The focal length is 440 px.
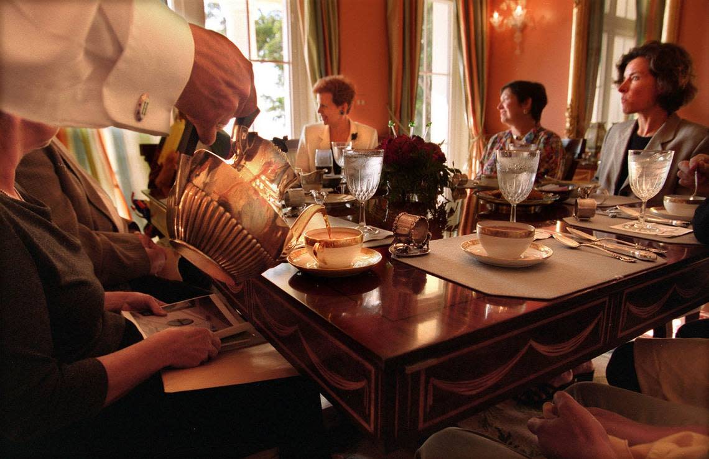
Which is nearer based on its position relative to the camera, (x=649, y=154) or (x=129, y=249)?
(x=649, y=154)

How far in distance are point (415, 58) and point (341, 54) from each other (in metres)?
0.94

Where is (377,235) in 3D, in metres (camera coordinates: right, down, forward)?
(0.06, 0.02, 1.12)

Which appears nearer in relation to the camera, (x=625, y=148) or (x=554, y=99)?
(x=625, y=148)

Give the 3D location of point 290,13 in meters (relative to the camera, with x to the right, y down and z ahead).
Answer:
(-0.62, -2.09, 4.23)

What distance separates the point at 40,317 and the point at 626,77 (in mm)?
2418

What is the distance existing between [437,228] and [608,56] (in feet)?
15.3

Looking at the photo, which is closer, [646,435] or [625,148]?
[646,435]

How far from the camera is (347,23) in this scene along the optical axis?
14.6 feet

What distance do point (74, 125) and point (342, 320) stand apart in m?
0.45

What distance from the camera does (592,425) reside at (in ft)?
2.09

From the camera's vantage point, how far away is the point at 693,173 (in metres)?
1.47

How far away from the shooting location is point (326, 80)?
3.35 metres

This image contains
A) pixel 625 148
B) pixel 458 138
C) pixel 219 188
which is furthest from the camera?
pixel 458 138

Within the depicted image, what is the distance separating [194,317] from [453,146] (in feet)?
18.2

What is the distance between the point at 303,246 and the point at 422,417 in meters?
0.51

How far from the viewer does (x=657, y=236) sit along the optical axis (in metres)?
1.12

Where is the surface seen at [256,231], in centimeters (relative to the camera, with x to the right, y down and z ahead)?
(-12, 0, 55)

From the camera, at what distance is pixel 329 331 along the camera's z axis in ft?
2.05

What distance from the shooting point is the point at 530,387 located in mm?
699

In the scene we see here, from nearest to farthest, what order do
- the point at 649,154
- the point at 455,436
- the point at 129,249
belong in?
the point at 455,436 → the point at 649,154 → the point at 129,249

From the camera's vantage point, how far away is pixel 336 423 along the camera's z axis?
1.53m

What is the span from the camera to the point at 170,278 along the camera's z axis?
64.4 inches
